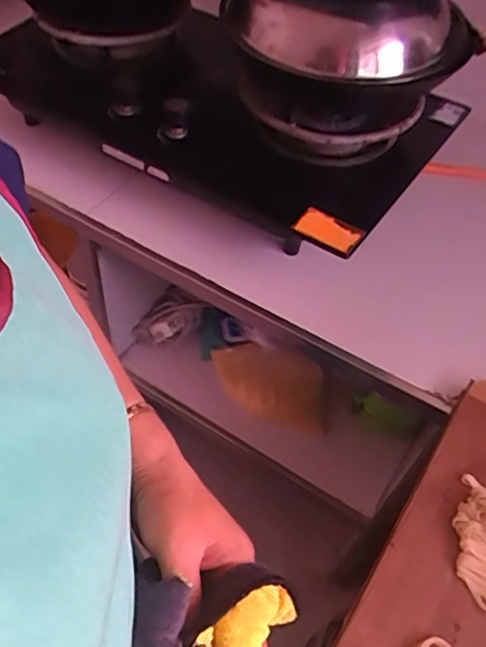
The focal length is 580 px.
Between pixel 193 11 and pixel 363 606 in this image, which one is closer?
pixel 363 606

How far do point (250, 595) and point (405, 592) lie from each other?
27.8 centimetres

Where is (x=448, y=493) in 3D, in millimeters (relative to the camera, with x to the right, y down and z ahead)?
(211, 176, 602)

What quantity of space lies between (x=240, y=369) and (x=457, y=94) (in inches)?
24.02

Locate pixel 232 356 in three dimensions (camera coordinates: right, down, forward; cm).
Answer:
(-2.2, 6.8, 114.8)

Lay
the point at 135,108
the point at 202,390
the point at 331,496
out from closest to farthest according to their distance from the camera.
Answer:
the point at 135,108
the point at 331,496
the point at 202,390

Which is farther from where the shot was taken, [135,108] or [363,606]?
[135,108]

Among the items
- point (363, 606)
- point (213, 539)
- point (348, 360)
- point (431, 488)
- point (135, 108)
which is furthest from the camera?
point (135, 108)

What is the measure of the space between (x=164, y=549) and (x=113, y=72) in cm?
81.4

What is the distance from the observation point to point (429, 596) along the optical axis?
0.53 m

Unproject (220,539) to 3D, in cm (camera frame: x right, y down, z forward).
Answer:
(-1.4, 13.0, 33.6)

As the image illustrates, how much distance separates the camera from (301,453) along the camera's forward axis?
1041mm

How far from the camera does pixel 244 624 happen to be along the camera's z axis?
0.31 meters

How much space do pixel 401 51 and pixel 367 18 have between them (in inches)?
2.39

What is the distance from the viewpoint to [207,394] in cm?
115.0

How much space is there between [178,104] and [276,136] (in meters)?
0.14

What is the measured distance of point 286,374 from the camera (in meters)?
1.09

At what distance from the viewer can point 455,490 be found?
0.61 metres

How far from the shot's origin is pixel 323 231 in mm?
771

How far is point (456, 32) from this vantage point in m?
0.81

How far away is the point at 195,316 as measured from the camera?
1196 mm

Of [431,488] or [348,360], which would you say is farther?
[348,360]

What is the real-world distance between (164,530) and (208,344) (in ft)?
2.78
